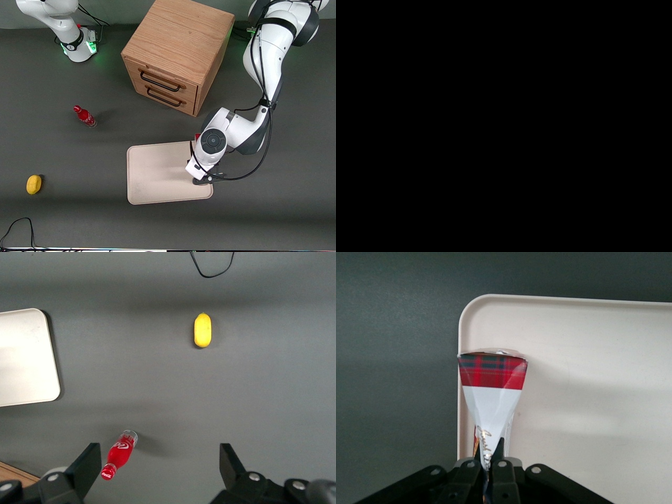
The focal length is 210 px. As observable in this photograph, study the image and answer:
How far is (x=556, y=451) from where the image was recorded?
243 mm

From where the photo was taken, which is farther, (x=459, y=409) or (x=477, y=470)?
(x=459, y=409)

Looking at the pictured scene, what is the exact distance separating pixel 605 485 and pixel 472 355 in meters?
0.235

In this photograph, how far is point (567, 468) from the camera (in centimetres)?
24.6

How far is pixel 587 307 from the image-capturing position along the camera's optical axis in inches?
8.83

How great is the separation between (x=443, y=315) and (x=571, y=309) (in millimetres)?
140

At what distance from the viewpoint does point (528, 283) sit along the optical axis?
8.74 inches

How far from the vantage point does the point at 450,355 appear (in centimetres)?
23.1

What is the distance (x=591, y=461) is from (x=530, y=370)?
0.134m

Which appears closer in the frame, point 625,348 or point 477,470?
point 477,470

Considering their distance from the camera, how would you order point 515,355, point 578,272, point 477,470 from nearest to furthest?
point 477,470 → point 515,355 → point 578,272

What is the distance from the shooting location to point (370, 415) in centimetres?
24.0

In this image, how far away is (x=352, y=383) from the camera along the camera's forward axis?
235 millimetres

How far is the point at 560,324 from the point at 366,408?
242 mm

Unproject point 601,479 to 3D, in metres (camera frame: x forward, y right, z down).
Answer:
(0.247, 0.120, 0.124)

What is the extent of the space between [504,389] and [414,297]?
0.530ft

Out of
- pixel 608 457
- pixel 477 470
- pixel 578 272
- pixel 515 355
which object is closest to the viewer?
pixel 477 470

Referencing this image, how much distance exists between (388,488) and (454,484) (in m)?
0.032

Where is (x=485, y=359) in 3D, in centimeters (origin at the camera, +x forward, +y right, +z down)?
(13.8, -1.2, -1.2)

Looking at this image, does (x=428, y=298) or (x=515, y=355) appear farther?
(x=428, y=298)

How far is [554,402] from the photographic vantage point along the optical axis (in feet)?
0.776

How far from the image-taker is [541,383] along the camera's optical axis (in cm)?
23.4

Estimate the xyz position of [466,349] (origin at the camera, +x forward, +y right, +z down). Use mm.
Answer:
(228, -42, -32)
